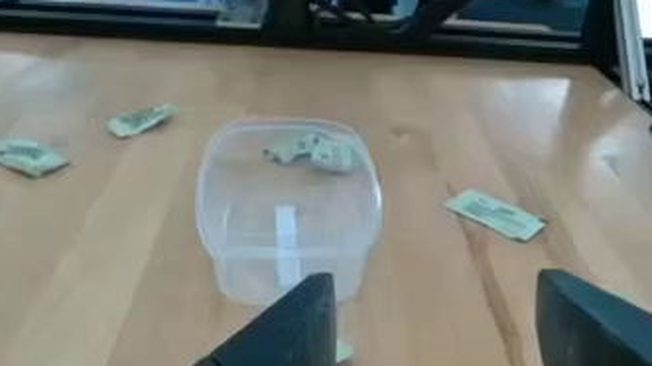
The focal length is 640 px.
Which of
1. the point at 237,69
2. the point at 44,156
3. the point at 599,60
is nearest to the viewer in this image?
the point at 44,156

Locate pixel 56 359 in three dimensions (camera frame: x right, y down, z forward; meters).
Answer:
(-0.121, 0.079, 0.296)

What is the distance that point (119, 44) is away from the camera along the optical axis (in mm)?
709

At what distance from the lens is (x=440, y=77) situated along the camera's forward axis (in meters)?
0.660

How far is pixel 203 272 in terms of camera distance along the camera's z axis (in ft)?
1.166

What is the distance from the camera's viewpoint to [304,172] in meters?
0.463

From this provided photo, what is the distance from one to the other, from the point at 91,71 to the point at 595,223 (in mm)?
477

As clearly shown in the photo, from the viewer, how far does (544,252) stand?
38.3 cm

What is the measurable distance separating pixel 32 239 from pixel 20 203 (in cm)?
4.4

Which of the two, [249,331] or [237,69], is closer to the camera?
[249,331]

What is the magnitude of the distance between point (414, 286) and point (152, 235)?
158 mm

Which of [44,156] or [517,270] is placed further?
[44,156]

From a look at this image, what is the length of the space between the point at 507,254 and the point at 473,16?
681mm

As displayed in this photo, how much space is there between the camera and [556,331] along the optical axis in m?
0.094

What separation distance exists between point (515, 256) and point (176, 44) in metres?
0.482

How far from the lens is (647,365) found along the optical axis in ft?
0.224

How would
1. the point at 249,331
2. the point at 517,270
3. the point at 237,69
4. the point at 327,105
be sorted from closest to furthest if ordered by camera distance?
the point at 249,331 → the point at 517,270 → the point at 327,105 → the point at 237,69

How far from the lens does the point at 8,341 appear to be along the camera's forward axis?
304mm

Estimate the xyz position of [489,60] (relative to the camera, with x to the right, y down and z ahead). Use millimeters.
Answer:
(190, -142, 724)

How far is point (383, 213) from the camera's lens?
41.7cm

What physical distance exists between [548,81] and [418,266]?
0.390 m

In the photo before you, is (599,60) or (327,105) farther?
(599,60)

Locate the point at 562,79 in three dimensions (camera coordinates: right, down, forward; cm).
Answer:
(26.0, -11.3, 68.0)
